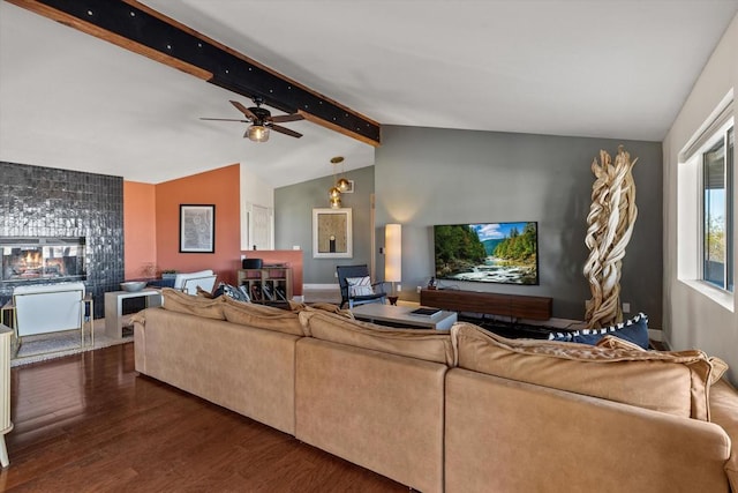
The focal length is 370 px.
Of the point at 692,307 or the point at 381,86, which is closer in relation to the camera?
the point at 692,307

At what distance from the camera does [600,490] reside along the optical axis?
4.14 ft

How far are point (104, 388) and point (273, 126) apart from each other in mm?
2916

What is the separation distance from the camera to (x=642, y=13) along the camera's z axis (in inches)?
71.6

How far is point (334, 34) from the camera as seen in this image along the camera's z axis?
272 centimetres

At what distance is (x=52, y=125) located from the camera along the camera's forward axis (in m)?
4.02

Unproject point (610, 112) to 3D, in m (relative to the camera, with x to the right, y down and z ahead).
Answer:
(2.27, -1.26, 3.43)

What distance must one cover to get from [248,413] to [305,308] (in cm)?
82

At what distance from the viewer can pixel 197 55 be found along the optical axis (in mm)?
3094

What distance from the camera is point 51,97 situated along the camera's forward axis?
3.45 metres

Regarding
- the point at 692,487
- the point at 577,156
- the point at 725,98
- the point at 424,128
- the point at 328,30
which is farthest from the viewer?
the point at 424,128

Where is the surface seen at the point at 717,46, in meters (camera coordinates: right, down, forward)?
(1.95, -1.11, 2.04)

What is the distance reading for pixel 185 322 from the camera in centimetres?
280

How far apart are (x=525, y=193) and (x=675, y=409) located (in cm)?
437

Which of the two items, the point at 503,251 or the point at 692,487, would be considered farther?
the point at 503,251

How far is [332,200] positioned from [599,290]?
4.74 m

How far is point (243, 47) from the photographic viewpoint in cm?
329

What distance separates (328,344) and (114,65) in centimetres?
308

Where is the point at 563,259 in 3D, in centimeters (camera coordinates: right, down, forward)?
(265, 17, 499)

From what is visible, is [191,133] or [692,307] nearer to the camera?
[692,307]

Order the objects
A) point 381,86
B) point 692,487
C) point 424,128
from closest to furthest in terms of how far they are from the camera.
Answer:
point 692,487 < point 381,86 < point 424,128

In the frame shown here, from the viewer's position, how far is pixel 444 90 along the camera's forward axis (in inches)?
144

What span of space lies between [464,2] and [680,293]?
10.5 ft
